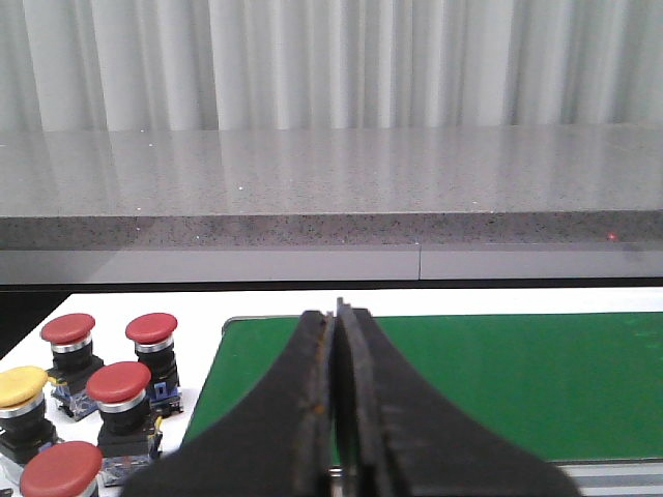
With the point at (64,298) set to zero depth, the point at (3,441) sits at -29.2 cm.
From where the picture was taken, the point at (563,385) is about 32.1 cm away.
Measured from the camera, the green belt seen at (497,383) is 32.4 cm away.
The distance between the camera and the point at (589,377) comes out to 32.8 cm.
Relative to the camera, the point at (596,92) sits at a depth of 109.8 cm.
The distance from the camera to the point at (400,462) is 6.1 cm.
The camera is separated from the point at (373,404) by 7.7 cm.
